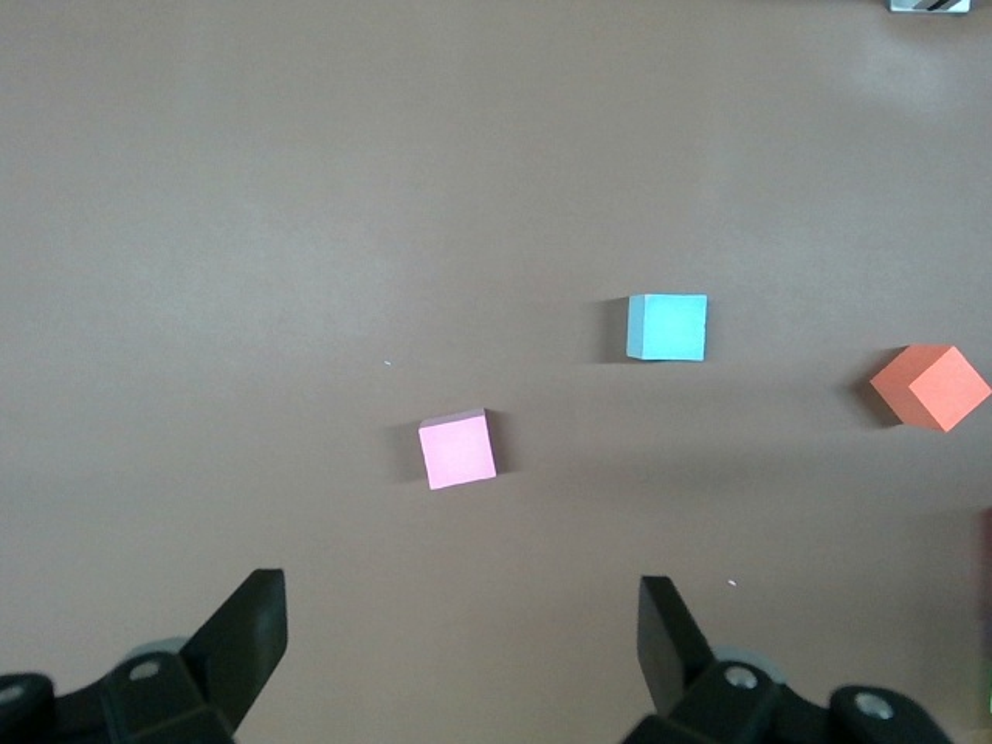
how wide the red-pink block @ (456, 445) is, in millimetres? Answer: approx. 62 mm
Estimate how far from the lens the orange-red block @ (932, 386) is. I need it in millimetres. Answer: approx. 575 mm
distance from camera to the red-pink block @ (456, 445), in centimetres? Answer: approx. 56.4 cm
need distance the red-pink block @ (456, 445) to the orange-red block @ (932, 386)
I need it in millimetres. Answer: approx. 462 mm
